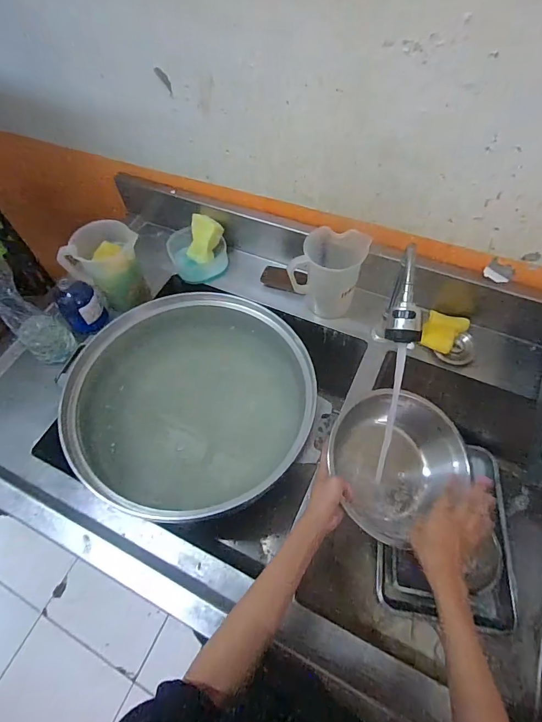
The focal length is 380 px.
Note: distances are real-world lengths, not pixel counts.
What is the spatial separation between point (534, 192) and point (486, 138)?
0.119m

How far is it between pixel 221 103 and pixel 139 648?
1493 millimetres

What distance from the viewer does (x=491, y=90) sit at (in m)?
0.508

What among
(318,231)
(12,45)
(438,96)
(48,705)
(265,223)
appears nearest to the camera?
(438,96)

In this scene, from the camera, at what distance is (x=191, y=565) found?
1.971ft

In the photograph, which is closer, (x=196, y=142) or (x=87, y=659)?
(x=196, y=142)

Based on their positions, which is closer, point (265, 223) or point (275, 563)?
point (275, 563)

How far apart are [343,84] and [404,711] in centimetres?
88.7

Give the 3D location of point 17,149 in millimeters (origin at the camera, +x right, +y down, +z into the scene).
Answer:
(-523, -437, 778)

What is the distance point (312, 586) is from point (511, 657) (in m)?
0.397

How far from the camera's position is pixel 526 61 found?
47.1 centimetres

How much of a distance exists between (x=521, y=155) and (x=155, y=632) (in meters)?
1.522

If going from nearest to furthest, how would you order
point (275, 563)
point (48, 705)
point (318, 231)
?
point (275, 563) < point (318, 231) < point (48, 705)

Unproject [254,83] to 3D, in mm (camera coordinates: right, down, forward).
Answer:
(-27, -468, 637)

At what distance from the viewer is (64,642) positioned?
122.4 centimetres

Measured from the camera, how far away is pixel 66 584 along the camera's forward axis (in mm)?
1298

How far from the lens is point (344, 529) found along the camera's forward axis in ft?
2.664

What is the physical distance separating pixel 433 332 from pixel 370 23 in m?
0.516

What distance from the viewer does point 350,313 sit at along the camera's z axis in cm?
83.6

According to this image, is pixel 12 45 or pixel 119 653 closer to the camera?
pixel 12 45

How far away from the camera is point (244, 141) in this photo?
0.737 metres

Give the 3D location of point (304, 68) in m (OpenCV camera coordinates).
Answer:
(0.053, -0.455, 0.587)

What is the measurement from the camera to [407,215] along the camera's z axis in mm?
702
